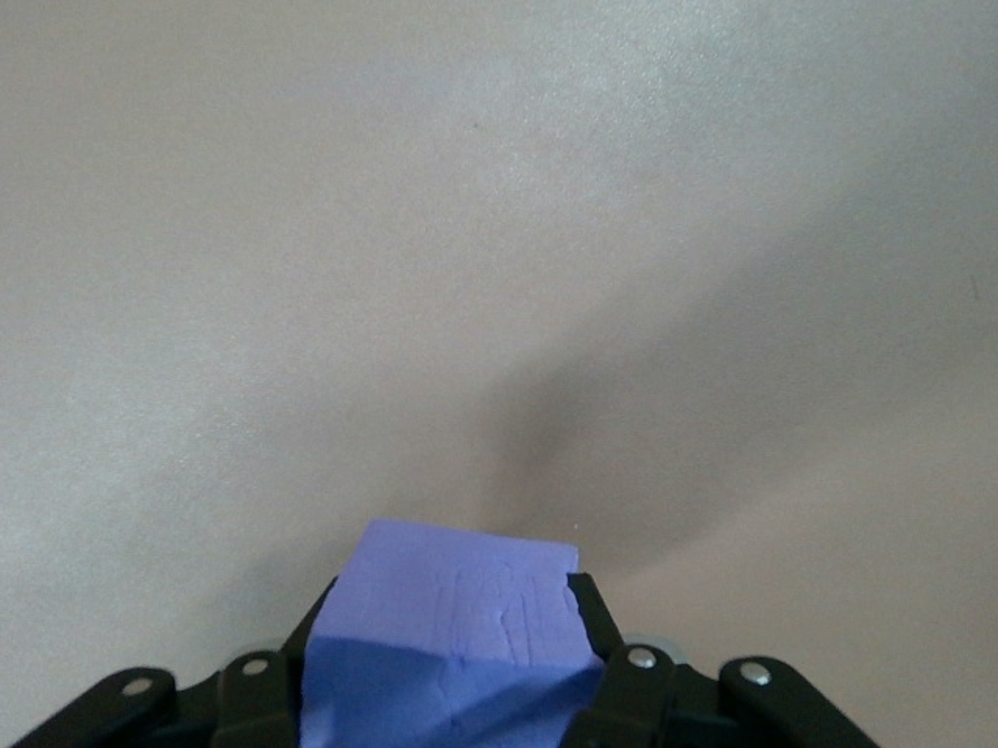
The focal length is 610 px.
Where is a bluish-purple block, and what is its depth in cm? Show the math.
Position in the image: (448, 639)
Endpoints: (311, 634), (583, 634)
Size in pixels = 583 - 311 = 272 px
Actual size ≈ 5.5 cm
Distance from the camera = focal length × actual size / size in pixels = 610 × 5.5 / 272 = 12.3 cm
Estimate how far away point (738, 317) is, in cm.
22.4
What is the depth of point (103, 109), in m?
0.208
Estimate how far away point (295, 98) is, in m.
0.209
